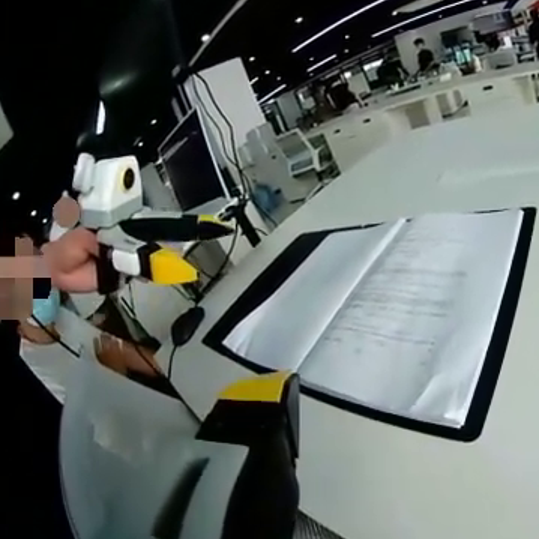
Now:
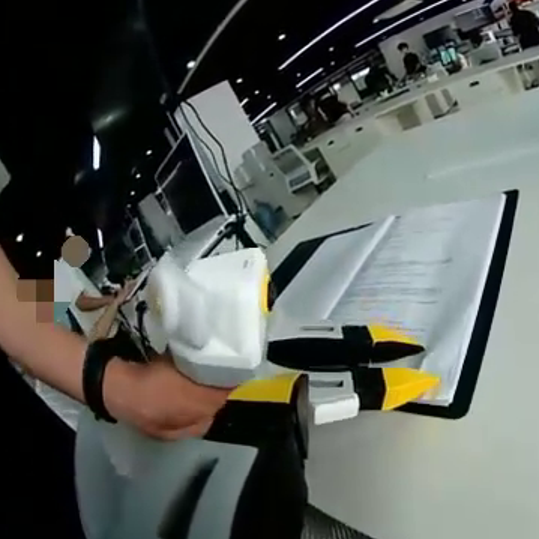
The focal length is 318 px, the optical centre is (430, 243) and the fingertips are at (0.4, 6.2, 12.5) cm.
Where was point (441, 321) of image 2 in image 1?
[452, 337]
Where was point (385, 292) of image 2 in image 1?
[393, 299]
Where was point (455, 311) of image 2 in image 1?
[468, 328]
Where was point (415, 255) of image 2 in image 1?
[426, 264]
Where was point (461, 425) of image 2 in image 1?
[472, 447]
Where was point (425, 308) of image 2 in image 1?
[436, 321]
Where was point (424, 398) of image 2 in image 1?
[433, 417]
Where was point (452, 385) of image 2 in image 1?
[464, 406]
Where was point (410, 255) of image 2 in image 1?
[421, 264]
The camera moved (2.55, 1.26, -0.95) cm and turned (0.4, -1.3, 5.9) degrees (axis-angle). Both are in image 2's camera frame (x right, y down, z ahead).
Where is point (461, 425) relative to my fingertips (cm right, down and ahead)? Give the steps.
In image 1: (472, 447)
Lens distortion: too large to triangulate
Estimated depth: about 19.2 cm
Right of the camera: about 2.1 cm
Down from the camera: about 12.5 cm
Offset = (right, down, depth) - fingertips = (2.1, 12.5, 19.2) - (0.4, 6.2, 12.5) = (1.7, 6.3, 6.7) cm
Would closing now pinch that exact spot? no
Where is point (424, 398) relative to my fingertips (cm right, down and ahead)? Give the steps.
In image 1: (433, 417)
Lens distortion: too large to triangulate
Estimated depth: about 21.7 cm
Right of the camera: about -0.5 cm
Down from the camera: about 11.6 cm
Offset = (right, down, depth) - fingertips = (-0.5, 11.6, 21.7) - (0.4, 6.2, 12.5) = (-0.9, 5.4, 9.2) cm
Would closing now pinch that exact spot? no
